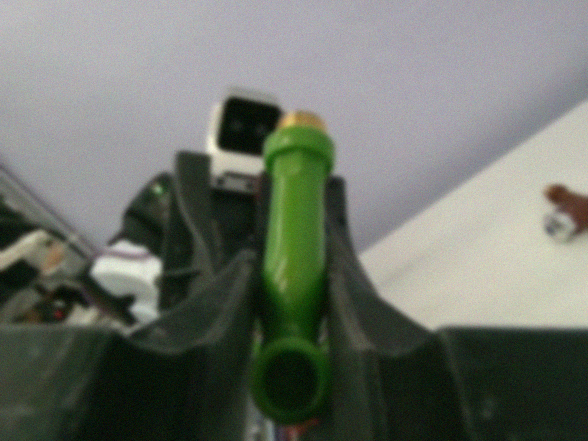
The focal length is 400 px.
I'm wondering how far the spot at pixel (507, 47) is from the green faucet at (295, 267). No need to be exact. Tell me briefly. Approximately 742 mm.
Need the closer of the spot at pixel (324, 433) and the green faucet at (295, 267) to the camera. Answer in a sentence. That would be the green faucet at (295, 267).
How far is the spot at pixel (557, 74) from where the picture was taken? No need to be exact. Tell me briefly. Close to 710 mm.
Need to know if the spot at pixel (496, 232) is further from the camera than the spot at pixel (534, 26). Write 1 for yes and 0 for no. 0
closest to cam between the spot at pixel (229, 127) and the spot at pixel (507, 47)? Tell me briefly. Looks like the spot at pixel (229, 127).
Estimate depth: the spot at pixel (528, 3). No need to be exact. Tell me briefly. Around 653 mm.
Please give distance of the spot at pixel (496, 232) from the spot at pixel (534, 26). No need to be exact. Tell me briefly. Close to 387 mm.
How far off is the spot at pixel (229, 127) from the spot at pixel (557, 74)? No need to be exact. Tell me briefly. approx 717 mm
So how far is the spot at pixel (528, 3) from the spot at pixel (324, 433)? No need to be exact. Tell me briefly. Approximately 738 mm.
